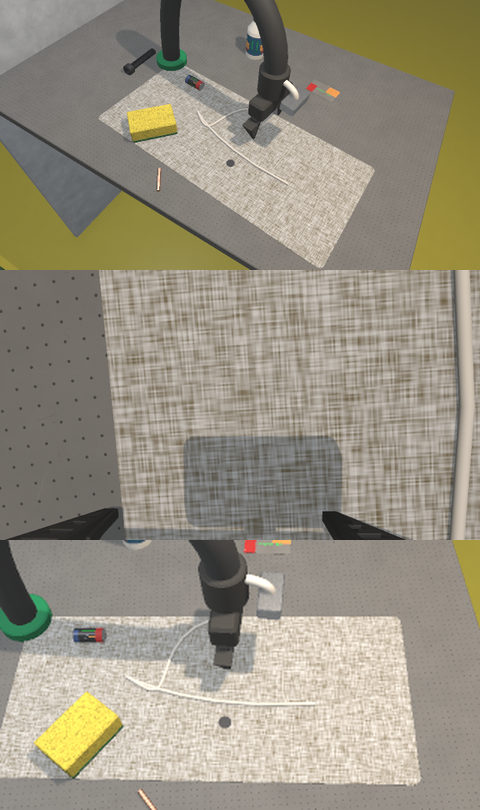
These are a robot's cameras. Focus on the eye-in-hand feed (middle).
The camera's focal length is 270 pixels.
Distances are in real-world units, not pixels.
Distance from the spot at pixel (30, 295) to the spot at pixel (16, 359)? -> approx 33 mm
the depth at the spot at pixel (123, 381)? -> 138 mm, roughly.
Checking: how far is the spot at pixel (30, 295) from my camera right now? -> The camera is 138 mm from the spot at pixel (30, 295).
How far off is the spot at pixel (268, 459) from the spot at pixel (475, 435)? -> Best guess: 101 mm.
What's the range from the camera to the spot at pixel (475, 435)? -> I'd say 134 mm.
